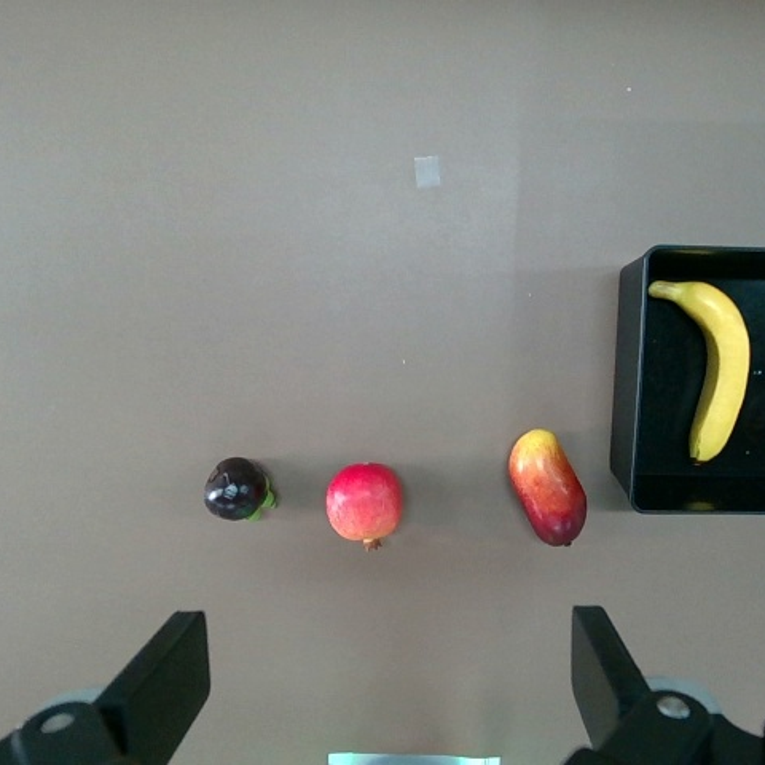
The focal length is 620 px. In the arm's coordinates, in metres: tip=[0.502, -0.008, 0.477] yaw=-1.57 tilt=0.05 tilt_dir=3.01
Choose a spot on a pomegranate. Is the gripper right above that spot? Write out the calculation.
Pomegranate: at (365, 502)
Where the gripper would land: (425, 387)
Gap right in the picture ≈ -0.058 m
Gap up in the picture ≈ -0.102 m
Picture right, in the arm's axes = (cos(yaw), sin(yaw)) = (cos(-1.57), sin(-1.57)) = (0.001, -1.000)
Picture up, in the arm's axes = (-sin(yaw), cos(yaw)) = (1.000, 0.001)
Move = gap right × picture right + gap up × picture up = -0.058 × (0.001, -1.000) + (-0.102) × (1.000, 0.001) = (-0.102, 0.058) m
Goal = tip + move = (0.502, -0.008) + (-0.102, 0.058) = (0.400, 0.050) m
Distance to move = √((-0.102)² + 0.058²) = 0.117 m
Lined up (within 0.02 m)? 0.117 ≥ 0.02, so no
